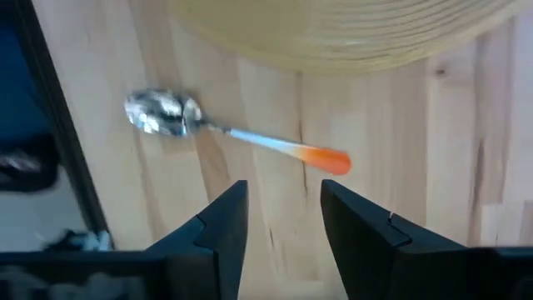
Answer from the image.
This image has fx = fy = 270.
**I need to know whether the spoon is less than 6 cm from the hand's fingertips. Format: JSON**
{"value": false}

